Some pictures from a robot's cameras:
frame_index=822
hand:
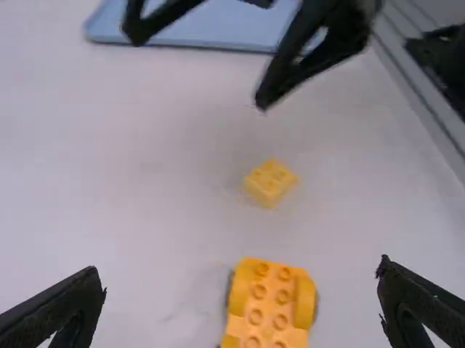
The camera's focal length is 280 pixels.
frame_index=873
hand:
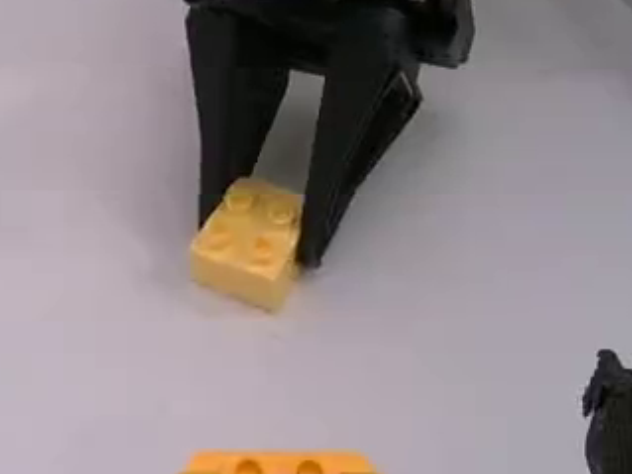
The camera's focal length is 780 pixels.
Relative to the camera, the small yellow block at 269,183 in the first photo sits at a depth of 10.2 inches.
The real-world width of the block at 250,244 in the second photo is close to 1.3 inches.
